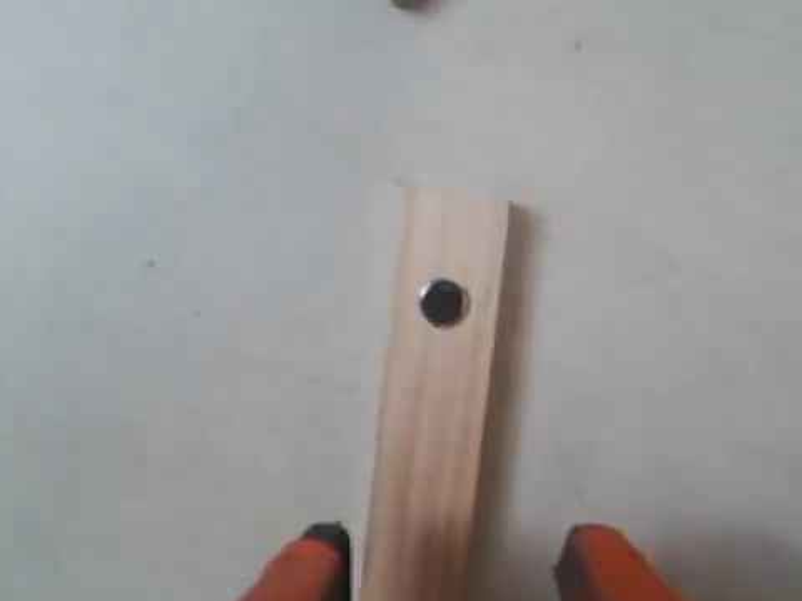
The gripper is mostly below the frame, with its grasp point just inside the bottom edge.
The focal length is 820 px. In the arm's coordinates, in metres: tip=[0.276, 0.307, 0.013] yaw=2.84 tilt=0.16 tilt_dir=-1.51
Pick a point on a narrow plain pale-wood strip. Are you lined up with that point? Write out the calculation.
Narrow plain pale-wood strip: at (431, 416)
Where the gripper would land: (465, 549)
Gap right in the picture ≈ -0.007 m
Gap up in the picture ≈ 0.021 m
Picture right, in the arm's axes = (cos(yaw), sin(yaw)) = (cos(2.84), sin(2.84)) = (-0.955, 0.297)
Picture up, in the arm's axes = (-sin(yaw), cos(yaw)) = (-0.297, -0.955)
Move = gap right * picture right + gap up * picture up = -0.007 * (-0.955, 0.297) + 0.021 * (-0.297, -0.955) = (0.000, -0.022) m
Goal = tip + move = (0.276, 0.307) + (0.000, -0.022) = (0.276, 0.285) m
Distance to move = sqrt(0.000^2 + (-0.022)^2) = 0.022 m
Lined up (within 0.02 m)? 0.022 >= 0.02, so no
